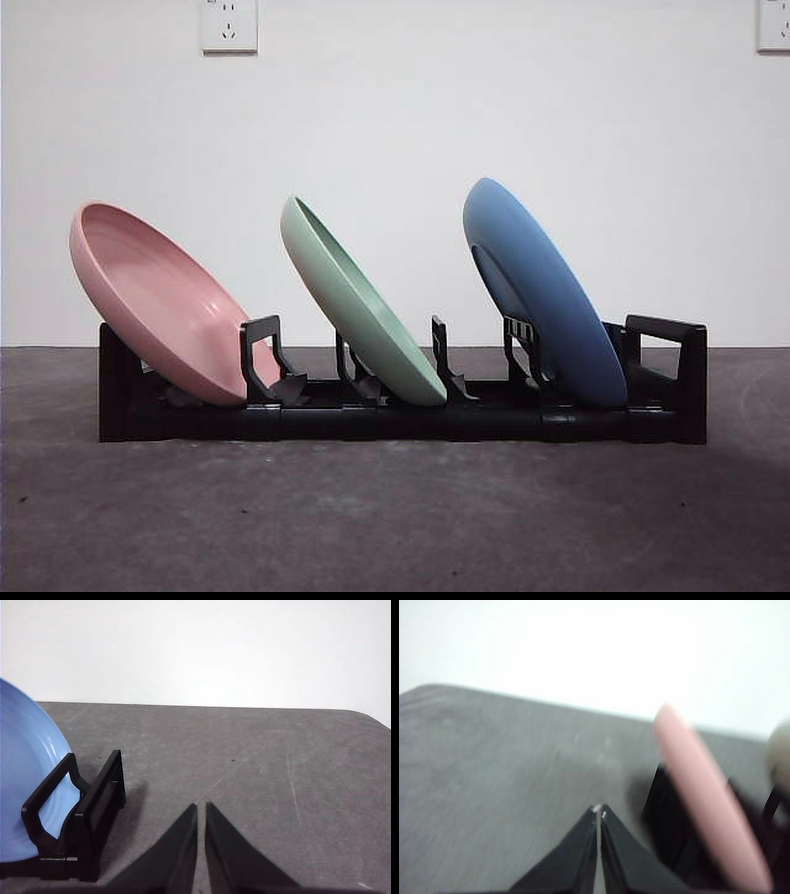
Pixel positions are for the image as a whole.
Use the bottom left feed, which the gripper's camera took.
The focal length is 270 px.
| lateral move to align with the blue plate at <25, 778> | Left 19.5 cm |
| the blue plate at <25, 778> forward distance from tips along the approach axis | 17.1 cm |
